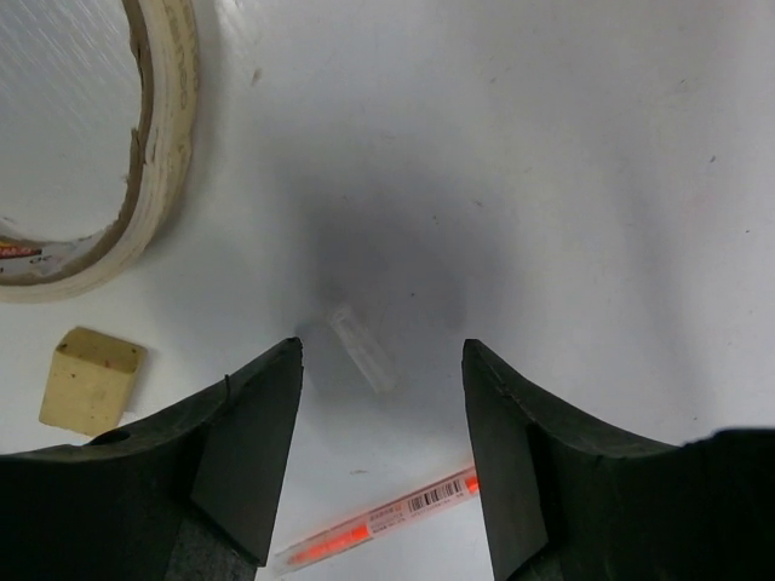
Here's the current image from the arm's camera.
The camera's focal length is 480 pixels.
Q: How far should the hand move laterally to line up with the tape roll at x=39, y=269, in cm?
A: Something like 8.6 cm to the left.
